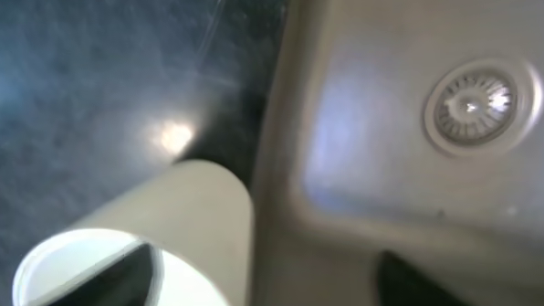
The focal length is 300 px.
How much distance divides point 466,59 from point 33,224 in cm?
39.7

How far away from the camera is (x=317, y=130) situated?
336 millimetres

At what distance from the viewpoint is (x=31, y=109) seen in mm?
160

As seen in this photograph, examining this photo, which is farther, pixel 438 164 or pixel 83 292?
pixel 438 164

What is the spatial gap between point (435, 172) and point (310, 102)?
16.9 centimetres

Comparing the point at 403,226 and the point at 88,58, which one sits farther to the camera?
the point at 403,226

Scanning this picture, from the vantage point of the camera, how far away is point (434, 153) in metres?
0.341

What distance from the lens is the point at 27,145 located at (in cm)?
16.8

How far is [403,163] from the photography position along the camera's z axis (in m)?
0.346

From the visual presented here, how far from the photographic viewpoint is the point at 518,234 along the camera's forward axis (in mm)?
345

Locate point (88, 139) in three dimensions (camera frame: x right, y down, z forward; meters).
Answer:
(-0.102, -0.008, 0.164)

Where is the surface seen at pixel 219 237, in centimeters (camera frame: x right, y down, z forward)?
(-1.9, 3.0, 10.5)

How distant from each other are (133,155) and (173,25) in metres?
0.073

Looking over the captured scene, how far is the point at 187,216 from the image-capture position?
10.3 cm

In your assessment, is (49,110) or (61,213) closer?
(49,110)

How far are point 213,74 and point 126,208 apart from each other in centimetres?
7.7

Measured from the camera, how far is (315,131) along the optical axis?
33.6 cm
